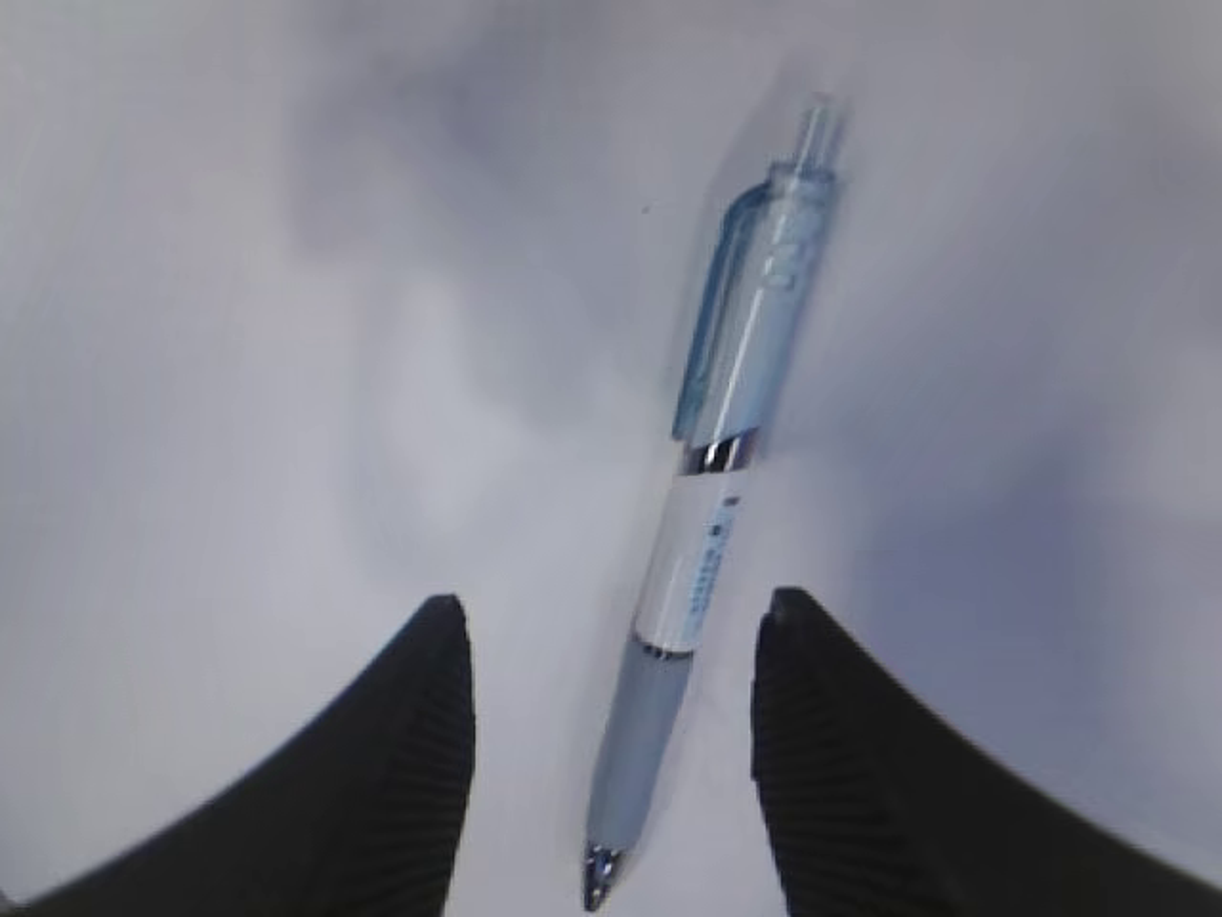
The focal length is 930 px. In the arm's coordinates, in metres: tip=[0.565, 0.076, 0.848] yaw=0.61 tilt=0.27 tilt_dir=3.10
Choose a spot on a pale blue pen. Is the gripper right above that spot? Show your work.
Pale blue pen: at (711, 516)
Where the gripper would land: (657, 495)
Gap right in the picture: about 0.010 m
Gap up in the picture: about -0.001 m
Picture right, in the arm's axes = (cos(yaw), sin(yaw)) = (cos(0.61), sin(0.61)) = (0.820, 0.573)
Picture up, in the arm's axes = (-sin(yaw), cos(yaw)) = (-0.573, 0.820)
Move = gap right * picture right + gap up * picture up = 0.010 * (0.820, 0.573) + (-0.001) * (-0.573, 0.820) = (0.009, 0.005) m
Goal = tip + move = (0.565, 0.076) + (0.009, 0.005) = (0.574, 0.081) m
Length of the move = sqrt(0.009^2 + 0.005^2) = 0.010 m
Lined up (within 0.02 m)? 0.010 < 0.02, so yes
